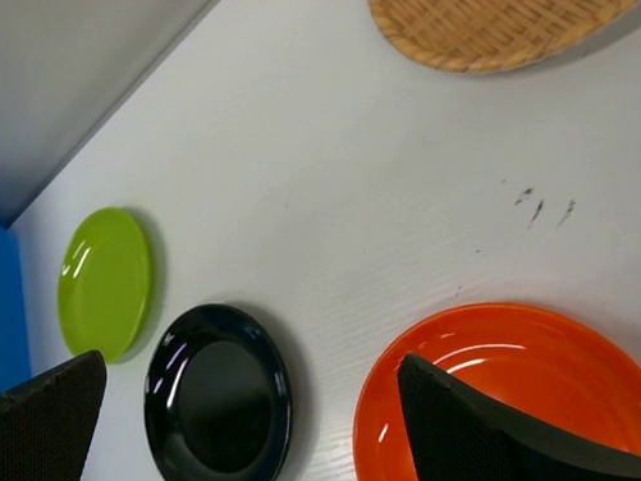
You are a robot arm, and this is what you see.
[request] If something struck the orange plate at [530, 356] on its left as seen in the photo, would the orange plate at [530, 356] move toward the edge or the middle of the frame?
[reply] the edge
[request] If the orange plate at [530, 356] were shoved to the right across the picture, would it head toward the edge or the middle?
[reply] the edge
